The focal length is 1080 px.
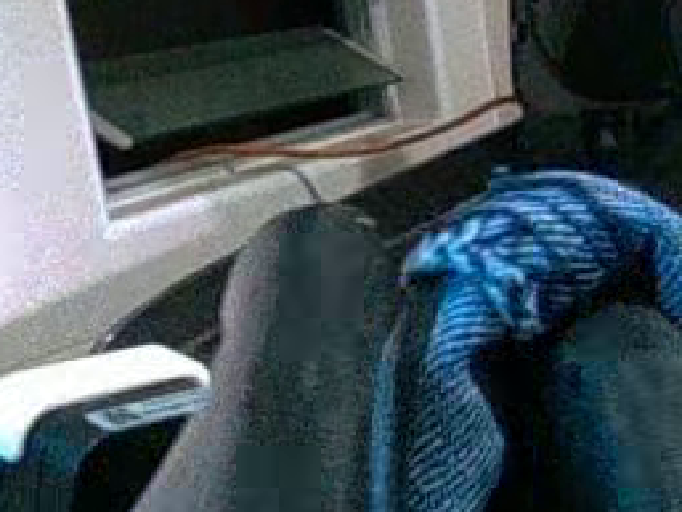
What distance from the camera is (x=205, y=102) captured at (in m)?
0.884

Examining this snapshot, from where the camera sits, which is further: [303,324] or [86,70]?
[86,70]

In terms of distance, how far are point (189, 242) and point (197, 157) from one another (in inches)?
3.04

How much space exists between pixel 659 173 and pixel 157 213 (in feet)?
1.256

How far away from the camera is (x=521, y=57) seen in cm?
69.1

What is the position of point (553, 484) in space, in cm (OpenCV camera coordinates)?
(1.5, 1.6, 7.8)

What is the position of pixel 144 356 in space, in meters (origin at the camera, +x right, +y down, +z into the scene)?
(-0.034, 0.018, 0.191)

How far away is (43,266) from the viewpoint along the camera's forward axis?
0.782 meters

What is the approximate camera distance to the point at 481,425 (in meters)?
0.077

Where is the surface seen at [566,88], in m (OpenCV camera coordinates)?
(0.143, -0.106, 0.678)

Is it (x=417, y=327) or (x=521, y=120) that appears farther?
(x=521, y=120)

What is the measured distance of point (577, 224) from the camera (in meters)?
0.087

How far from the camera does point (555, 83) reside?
2.233ft

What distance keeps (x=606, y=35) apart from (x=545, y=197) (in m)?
0.593

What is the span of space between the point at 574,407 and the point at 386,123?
0.932 m

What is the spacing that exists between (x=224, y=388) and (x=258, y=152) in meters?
0.850

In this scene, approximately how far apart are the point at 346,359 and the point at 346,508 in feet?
0.045

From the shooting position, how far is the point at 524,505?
0.265 feet

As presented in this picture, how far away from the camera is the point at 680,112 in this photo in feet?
2.087

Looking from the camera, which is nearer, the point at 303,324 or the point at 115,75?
the point at 303,324

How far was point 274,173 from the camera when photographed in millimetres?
904
